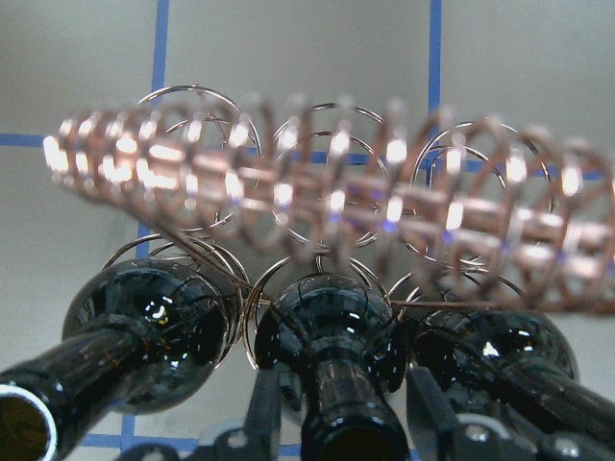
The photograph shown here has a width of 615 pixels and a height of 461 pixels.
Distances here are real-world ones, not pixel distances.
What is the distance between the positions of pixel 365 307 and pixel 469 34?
0.962ft

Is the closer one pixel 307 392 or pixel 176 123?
pixel 307 392

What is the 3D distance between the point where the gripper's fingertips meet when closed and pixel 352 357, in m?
0.018

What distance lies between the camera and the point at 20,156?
0.368 metres

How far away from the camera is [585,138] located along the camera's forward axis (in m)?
0.382

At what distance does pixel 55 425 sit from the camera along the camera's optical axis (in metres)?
0.108

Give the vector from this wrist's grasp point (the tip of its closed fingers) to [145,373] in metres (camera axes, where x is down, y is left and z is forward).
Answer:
(-0.006, 0.073, 0.005)

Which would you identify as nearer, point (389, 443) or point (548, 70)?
point (389, 443)

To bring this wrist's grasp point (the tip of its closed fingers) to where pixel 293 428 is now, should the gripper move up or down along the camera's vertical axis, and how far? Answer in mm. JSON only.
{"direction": "down", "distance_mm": 102}

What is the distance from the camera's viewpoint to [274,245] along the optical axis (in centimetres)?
36.6

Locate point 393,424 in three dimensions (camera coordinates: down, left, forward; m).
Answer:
(0.051, -0.021, 0.115)

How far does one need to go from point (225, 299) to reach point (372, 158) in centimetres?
19.6

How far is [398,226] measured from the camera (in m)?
0.176

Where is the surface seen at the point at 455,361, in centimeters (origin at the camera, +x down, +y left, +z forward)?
(6.2, -6.6, 20.6)

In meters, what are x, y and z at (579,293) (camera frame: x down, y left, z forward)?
(0.028, -0.113, 0.187)

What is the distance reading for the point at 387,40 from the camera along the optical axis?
1.259ft

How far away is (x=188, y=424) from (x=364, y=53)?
34.0cm

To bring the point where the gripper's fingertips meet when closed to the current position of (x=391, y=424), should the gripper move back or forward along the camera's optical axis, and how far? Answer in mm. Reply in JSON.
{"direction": "back", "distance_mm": 44}

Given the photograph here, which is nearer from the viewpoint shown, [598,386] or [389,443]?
[389,443]

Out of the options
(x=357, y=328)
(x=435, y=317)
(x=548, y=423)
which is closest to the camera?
(x=548, y=423)

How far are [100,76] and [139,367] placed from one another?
0.998 ft

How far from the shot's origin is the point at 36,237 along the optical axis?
36.3cm

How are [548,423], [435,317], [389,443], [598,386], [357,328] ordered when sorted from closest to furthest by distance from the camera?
[389,443]
[548,423]
[357,328]
[435,317]
[598,386]

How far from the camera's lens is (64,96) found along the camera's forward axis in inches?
14.66

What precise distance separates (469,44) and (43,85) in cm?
36.5

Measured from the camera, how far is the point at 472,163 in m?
0.377

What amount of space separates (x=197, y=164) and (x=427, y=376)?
0.426ft
